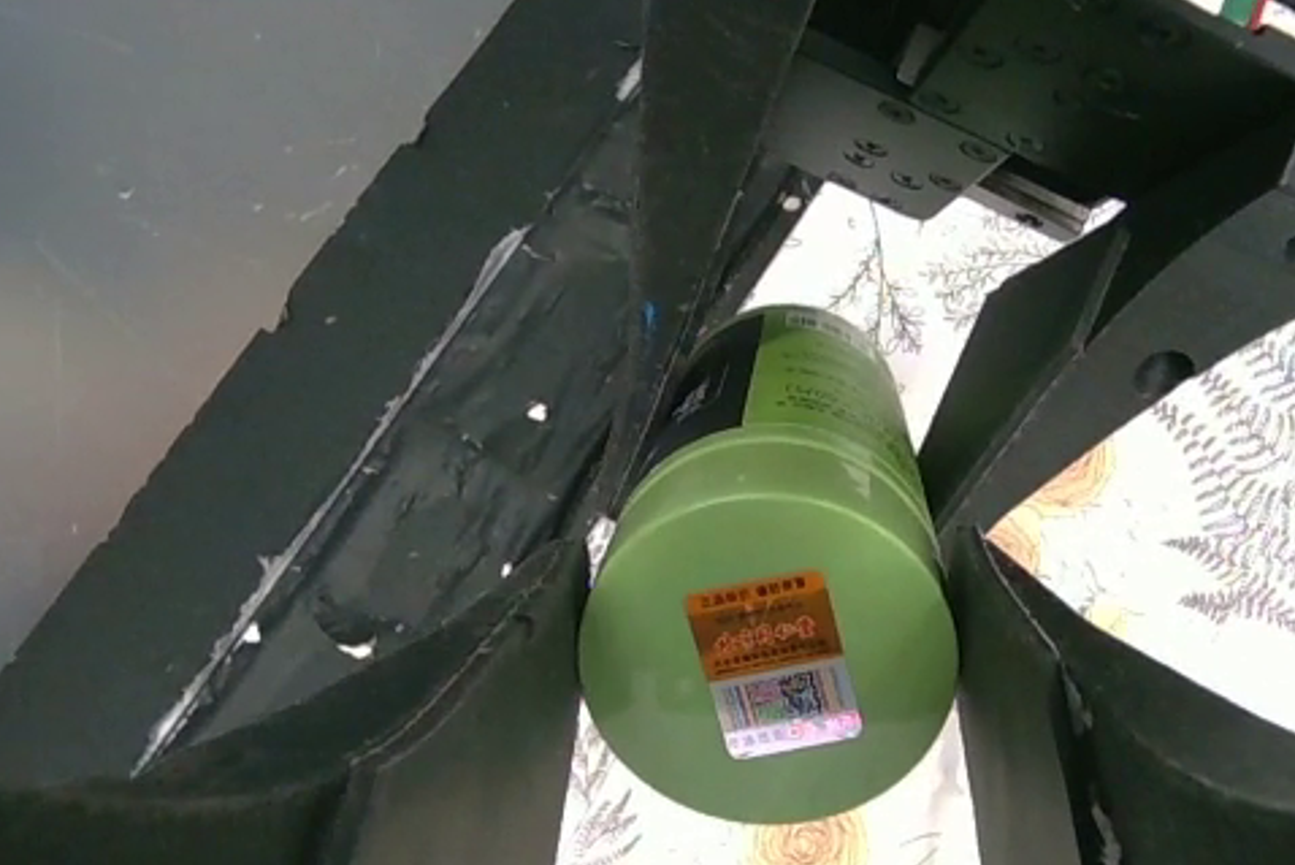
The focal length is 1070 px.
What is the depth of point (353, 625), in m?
0.335
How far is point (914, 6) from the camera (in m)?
0.156
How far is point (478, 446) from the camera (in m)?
0.349
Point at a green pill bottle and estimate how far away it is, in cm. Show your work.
Pixel: (770, 660)
Edge pixels: (587, 606), (932, 533)
Span in pixels = √((932 - 587)² + (606 - 533)²) = 353 px
Real span ≈ 4.5 cm
Distance from the camera = focal length × real span / span in pixels = 1070 × 4.5 / 353 = 13.6 cm
